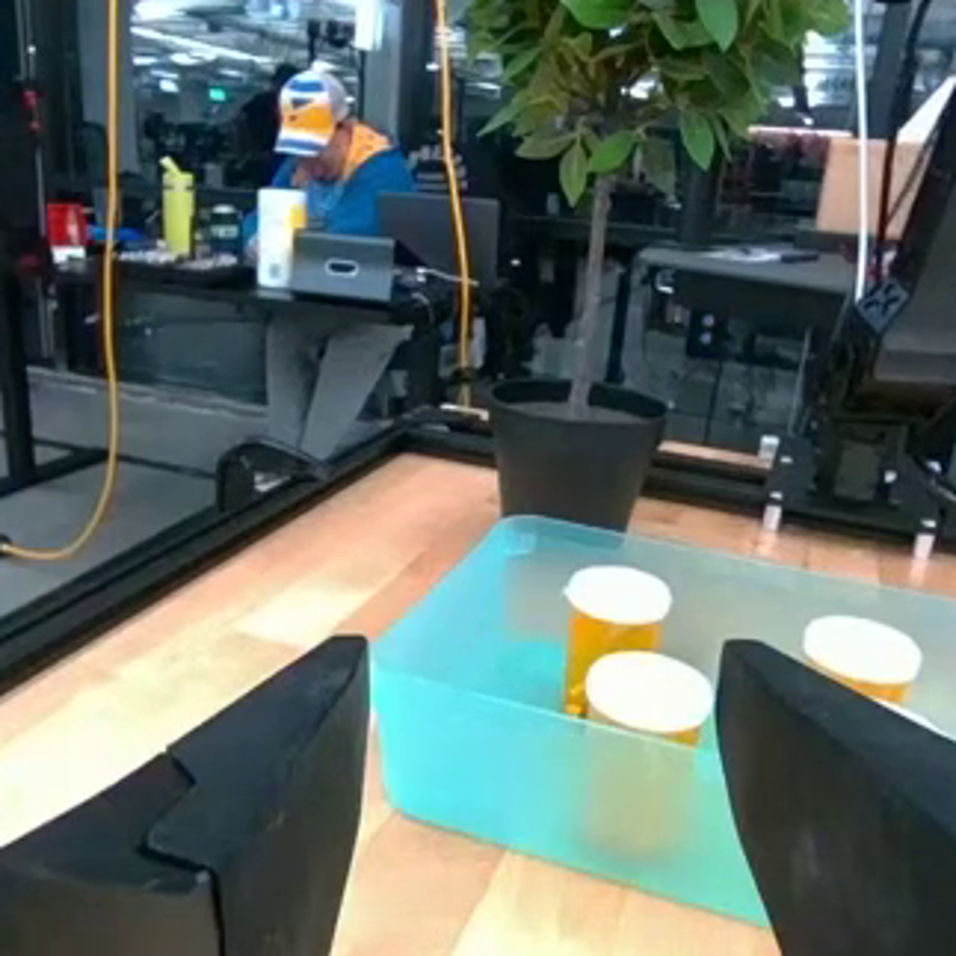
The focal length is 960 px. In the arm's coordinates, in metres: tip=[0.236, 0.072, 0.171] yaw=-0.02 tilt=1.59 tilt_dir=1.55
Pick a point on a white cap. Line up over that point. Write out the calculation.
White cap: at (617, 596)
Where the gripper would land: below the image
Error right in the image ~ 0.071 m
Error up in the image ~ 0.293 m
Image right, in the arm's axes = (cos(yaw), sin(yaw)) = (cos(-0.02), sin(-0.02)) = (1.000, -0.020)
Image up, in the arm's axes = (-sin(yaw), cos(yaw)) = (0.020, 1.000)
Move = error right * image right + error up * image up = 0.071 * (1.000, -0.020) + 0.293 * (0.020, 1.000) = (0.077, 0.292) m
New position = tip + move = (0.236, 0.072) + (0.077, 0.292) = (0.313, 0.364) m
Length of the move = sqrt(0.077**2 + 0.292**2) = 0.302 m
Lined up before the move (within 0.02 m)? 0.302 >= 0.02, so no
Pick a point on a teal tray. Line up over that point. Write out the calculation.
Teal tray: at (599, 797)
Where the gripper would land: below the image
Error right in the image ~ 0.053 m
Error up in the image ~ 0.186 m
Image right, in the arm's axes = (cos(yaw), sin(yaw)) = (cos(-0.02), sin(-0.02)) = (1.000, -0.020)
Image up, in the arm's axes = (-sin(yaw), cos(yaw)) = (0.020, 1.000)
Move = error right * image right + error up * image up = 0.053 * (1.000, -0.020) + 0.186 * (0.020, 1.000) = (0.057, 0.185) m
New position = tip + move = (0.236, 0.072) + (0.057, 0.185) = (0.293, 0.257) m
Length of the move = sqrt(0.057**2 + 0.185**2) = 0.194 m
Lined up before the move (within 0.02 m)? 0.194 >= 0.02, so no
